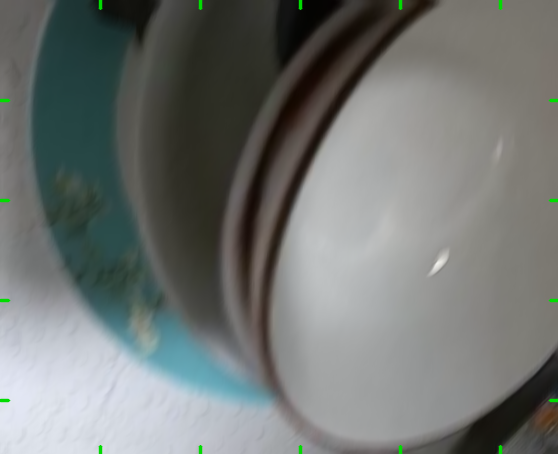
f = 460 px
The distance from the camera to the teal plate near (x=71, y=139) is 98 mm.
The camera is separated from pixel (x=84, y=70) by 94 mm.
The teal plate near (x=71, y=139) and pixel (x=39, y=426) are 145 mm apart.
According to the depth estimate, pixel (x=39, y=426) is 171 mm from the camera.
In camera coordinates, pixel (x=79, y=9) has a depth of 87 mm.
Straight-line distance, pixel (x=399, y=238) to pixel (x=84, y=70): 99 mm.
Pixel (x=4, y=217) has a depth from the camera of 135 mm.
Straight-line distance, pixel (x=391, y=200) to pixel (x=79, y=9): 99 mm.
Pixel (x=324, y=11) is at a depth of 85 mm.
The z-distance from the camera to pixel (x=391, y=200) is 132 mm.
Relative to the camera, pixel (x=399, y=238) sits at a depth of 134 mm.
